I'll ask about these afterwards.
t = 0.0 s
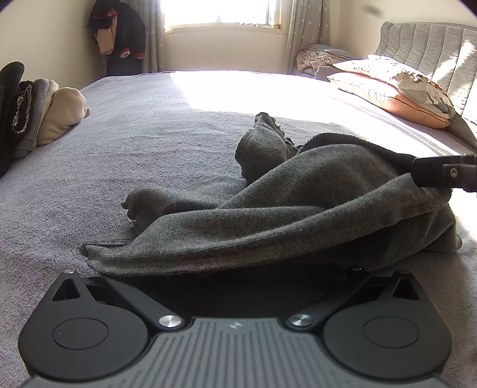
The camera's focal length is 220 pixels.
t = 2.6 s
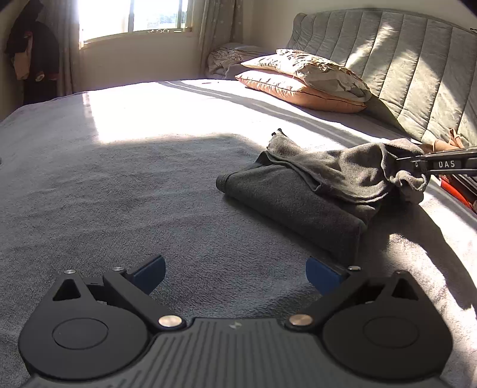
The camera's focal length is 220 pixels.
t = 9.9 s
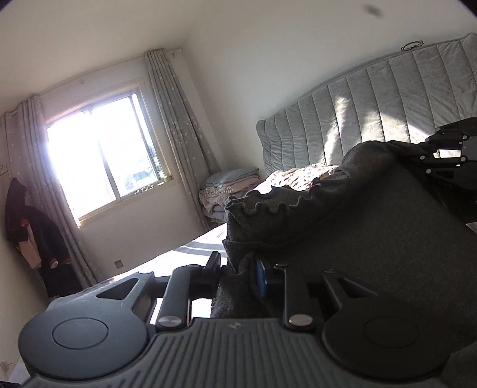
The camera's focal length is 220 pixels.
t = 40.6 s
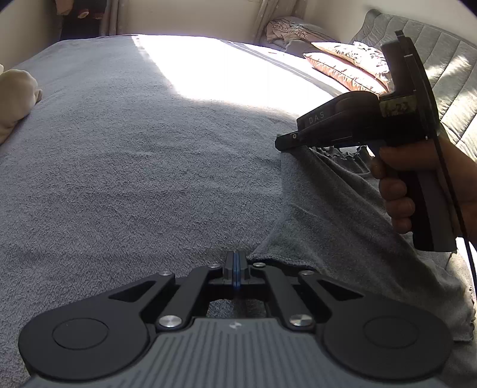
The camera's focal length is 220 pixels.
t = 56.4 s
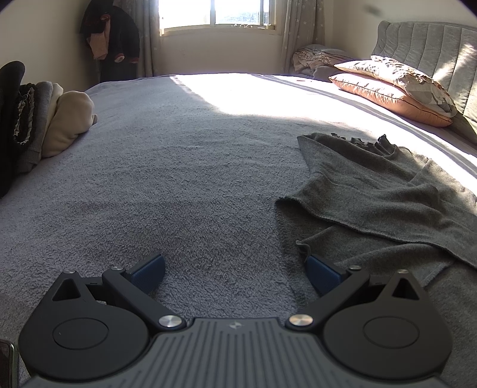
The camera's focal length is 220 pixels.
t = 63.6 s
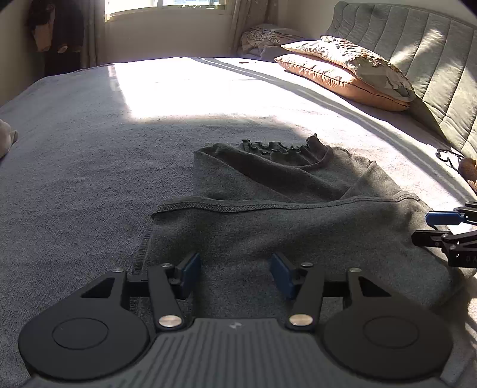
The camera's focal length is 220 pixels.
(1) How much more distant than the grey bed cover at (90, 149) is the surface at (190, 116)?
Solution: Roughly 11.1 centimetres
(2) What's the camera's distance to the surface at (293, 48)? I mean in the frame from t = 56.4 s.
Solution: Roughly 191.3 centimetres
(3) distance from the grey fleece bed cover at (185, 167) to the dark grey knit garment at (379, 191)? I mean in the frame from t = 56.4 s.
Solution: Roughly 22.1 centimetres
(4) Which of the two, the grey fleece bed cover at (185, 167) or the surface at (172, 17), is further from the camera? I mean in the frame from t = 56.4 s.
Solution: The surface at (172, 17)
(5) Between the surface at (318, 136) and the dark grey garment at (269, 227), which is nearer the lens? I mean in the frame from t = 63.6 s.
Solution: The dark grey garment at (269, 227)
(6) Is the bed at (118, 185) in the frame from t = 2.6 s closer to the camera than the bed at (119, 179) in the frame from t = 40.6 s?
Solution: No
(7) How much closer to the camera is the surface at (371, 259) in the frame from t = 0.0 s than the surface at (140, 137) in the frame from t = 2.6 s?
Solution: 32.7 centimetres
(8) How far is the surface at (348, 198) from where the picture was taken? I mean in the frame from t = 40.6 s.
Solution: Roughly 22.4 centimetres
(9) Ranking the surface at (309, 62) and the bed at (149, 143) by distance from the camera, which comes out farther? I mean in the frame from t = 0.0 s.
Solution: The surface at (309, 62)
